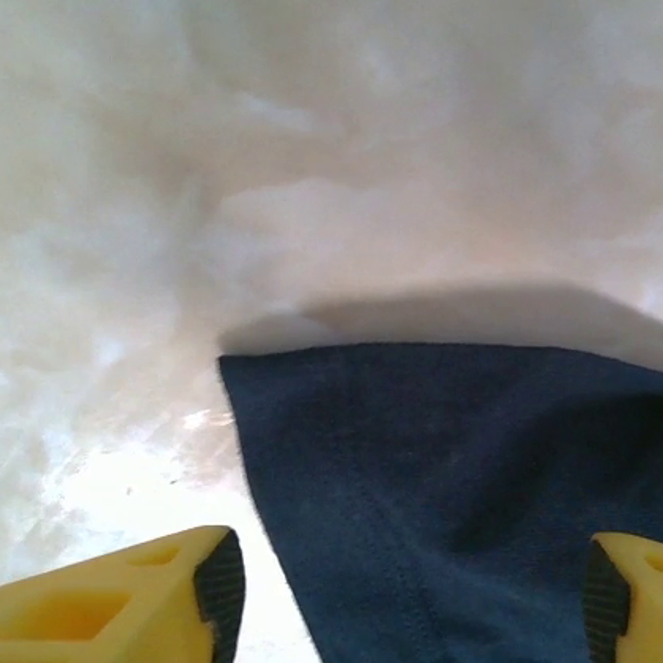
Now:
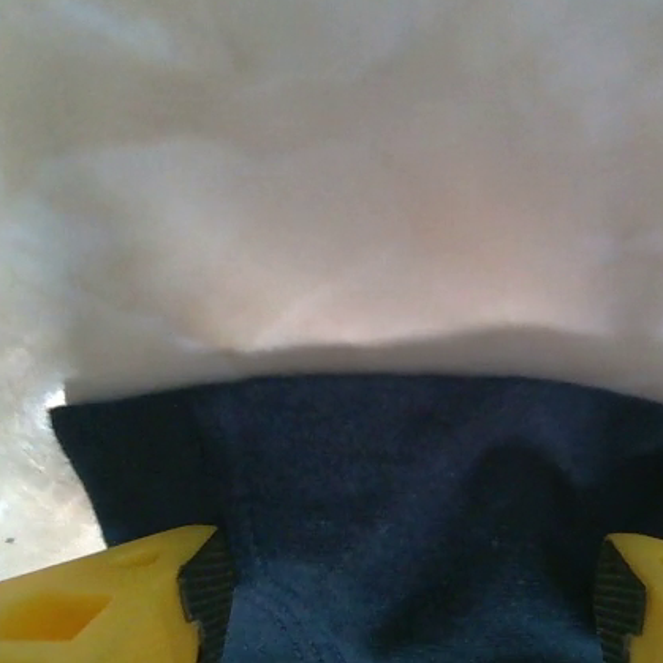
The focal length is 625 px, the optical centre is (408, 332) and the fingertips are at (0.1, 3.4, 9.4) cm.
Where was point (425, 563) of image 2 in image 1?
[487, 488]
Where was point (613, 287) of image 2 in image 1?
[603, 273]
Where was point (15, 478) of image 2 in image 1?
[182, 430]
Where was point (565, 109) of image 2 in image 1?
[558, 152]
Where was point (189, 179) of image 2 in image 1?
[316, 207]
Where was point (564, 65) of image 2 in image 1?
[555, 123]
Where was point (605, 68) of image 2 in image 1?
[583, 124]
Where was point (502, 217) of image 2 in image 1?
[521, 226]
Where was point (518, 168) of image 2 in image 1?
[530, 192]
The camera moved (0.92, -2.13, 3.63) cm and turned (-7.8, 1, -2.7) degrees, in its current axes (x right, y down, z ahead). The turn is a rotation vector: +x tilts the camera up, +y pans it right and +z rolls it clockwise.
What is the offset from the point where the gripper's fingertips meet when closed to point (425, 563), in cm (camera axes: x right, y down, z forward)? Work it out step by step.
In image 1: (487, 488)
Lens distortion: small
With the camera's turn undone = (487, 488) rotated by (7.8, -1, 2.7) degrees = (469, 403)
Parallax in y = 403 − 563 = -160 px
Pixels from centre = 403 − 332 = 71 px
Depth = (focal length × move down − pixels from centre × move ahead) ÷ parallax = (625 × (-2.13) − 71 × 3.63) ÷ (-160) = (-1331.25 − 257.73) ÷ (-160) = -1588.98 ÷ (-160) = 9.9 cm
Right of the camera = (x − centre x) × depth ÷ focal length = (425 − 408) × 9.9 ÷ 625 = 0.3 cm
Down from the camera = (y − centre y) × depth ÷ focal length = (563 − 332) × 9.9 ÷ 625 = 3.7 cm
From the fingertips = (right, down, depth) − fingertips = (0.3, 3.7, 9.9) − (0.1, 3.4, 9.4) = (0.2, 0.3, 0.5) cm
Is that point where the fingertips would close? yes
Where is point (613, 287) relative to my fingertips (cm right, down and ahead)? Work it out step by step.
In image 1: (603, 273)
Lens distortion: small
With the camera's turn undone = (603, 273) rotated by (7.8, -1, 2.7) degrees = (600, 195)
Parallax in y = 195 − 287 = -92 px
Pixels from centre = 195 − 332 = -137 px
Depth = (focal length × move down − pixels from centre × move ahead) ÷ parallax = (625 × (-2.13) − (-137) × 3.63) ÷ (-92) = (-1331.25 − (-497.31)) ÷ (-92) = -833.94 ÷ (-92) = 9.1 cm
Right of the camera = (x − centre x) × depth ÷ focal length = (613 − 408) × 9.1 ÷ 625 = 3.0 cm
Down from the camera = (y − centre y) × depth ÷ focal length = (287 − 332) × 9.1 ÷ 625 = -0.7 cm
From the fingertips = (right, down, depth) − fingertips = (3.0, -0.7, 9.1) − (0.1, 3.4, 9.4) = (2.9, -4.1, -0.3) cm
Is that point where the fingertips would close? no
